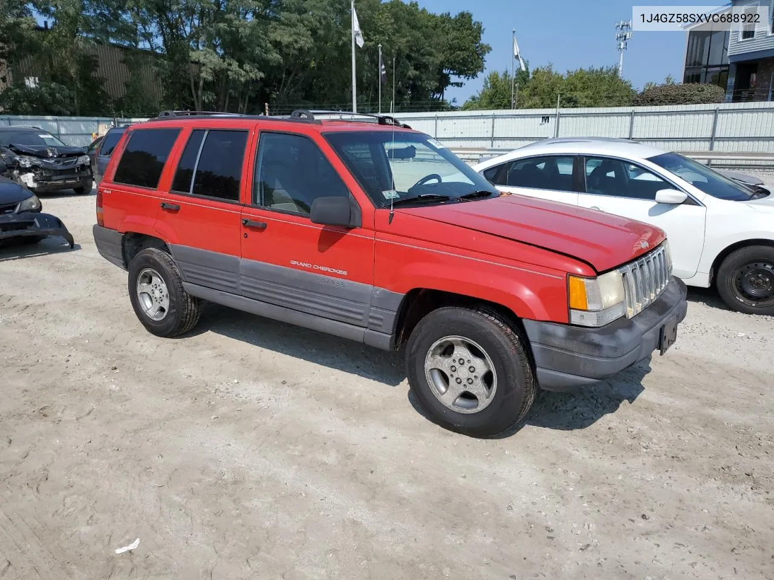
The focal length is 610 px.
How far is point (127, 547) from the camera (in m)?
2.922
